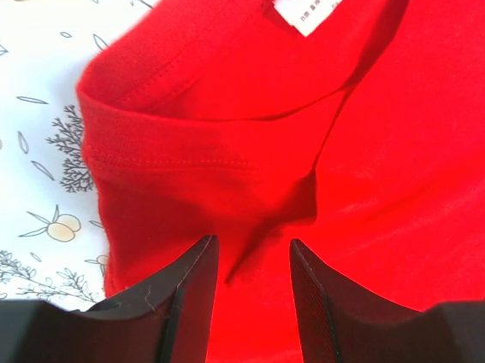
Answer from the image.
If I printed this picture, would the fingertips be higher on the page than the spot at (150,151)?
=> No.
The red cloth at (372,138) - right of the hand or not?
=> yes
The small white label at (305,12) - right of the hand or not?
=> yes
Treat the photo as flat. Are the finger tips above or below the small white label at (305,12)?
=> The finger tips appear below the small white label at (305,12) in the photo.
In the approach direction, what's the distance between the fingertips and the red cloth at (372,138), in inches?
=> Counting only the direction the gripper points, the red cloth at (372,138) is ahead of the jaw tips by 1.2 inches.
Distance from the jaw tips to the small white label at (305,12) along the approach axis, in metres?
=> Looking down the gripper's axis, the fingertips are behind the small white label at (305,12) by 0.026 metres.
